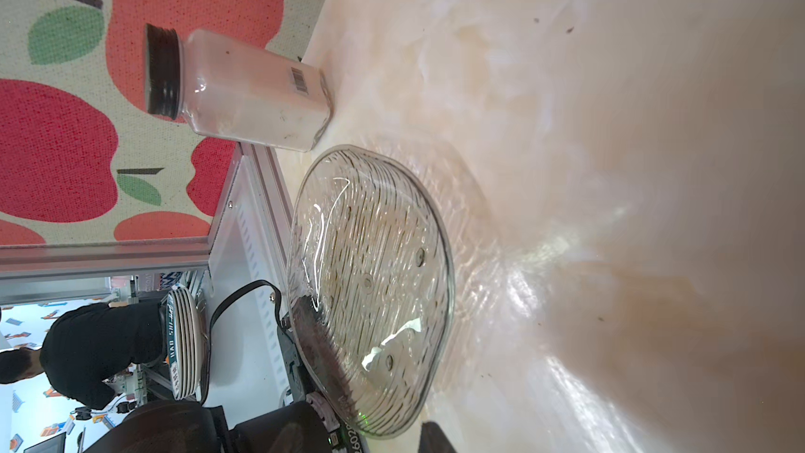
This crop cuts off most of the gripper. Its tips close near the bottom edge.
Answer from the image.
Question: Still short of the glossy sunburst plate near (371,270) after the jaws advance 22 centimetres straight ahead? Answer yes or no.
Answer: no

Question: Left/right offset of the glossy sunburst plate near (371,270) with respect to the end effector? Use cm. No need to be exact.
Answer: 1 centimetre right

